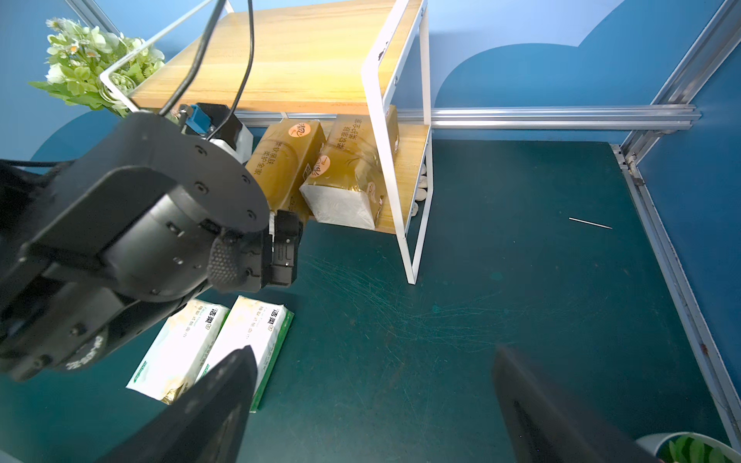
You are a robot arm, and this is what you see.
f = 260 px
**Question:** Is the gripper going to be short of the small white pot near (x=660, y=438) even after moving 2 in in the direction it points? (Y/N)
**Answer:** Y

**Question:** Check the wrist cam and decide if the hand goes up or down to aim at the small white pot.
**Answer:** Down, toward the small white pot.

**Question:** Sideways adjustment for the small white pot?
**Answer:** For the small white pot: 11.6 in right.

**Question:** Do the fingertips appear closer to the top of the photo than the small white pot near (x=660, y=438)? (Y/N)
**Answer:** Y.

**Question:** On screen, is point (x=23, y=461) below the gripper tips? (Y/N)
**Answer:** Y.

